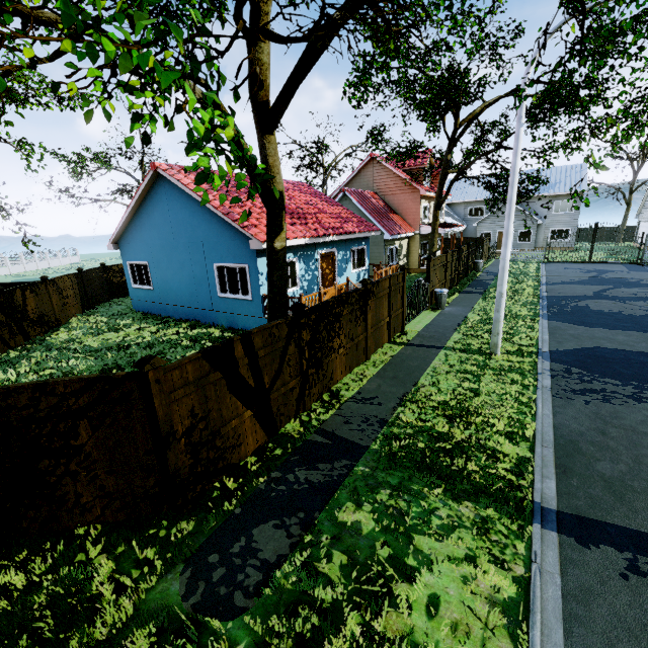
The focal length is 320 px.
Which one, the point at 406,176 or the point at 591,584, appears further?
the point at 406,176

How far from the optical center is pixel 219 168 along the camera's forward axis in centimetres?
268

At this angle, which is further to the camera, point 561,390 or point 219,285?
point 219,285

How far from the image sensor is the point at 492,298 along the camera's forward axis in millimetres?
17906

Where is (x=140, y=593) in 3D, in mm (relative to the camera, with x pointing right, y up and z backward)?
(-2271, -3335, -4004)

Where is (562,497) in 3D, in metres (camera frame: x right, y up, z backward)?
(3.87, -2.82, -5.26)

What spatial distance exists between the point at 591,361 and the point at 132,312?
20.9 meters

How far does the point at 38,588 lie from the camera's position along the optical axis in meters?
3.96

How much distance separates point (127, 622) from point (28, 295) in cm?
1532

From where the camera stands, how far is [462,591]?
396cm

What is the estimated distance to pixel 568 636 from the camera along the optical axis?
354 centimetres

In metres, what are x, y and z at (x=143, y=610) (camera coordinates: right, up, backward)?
(-2.17, -3.44, -3.89)

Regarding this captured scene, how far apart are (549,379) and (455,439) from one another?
4.52 metres

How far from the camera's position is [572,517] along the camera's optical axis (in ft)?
16.1

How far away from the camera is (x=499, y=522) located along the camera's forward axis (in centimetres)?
485

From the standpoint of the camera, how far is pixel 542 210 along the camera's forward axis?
123 feet

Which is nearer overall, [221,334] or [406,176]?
[221,334]

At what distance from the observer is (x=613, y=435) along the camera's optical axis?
21.7ft

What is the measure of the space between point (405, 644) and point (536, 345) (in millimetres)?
10685

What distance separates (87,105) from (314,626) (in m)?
5.98

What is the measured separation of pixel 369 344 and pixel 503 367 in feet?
13.4

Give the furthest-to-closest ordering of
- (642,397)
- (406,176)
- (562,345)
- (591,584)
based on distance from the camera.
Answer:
(406,176) → (562,345) → (642,397) → (591,584)

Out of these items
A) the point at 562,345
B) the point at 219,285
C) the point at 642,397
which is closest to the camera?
the point at 642,397
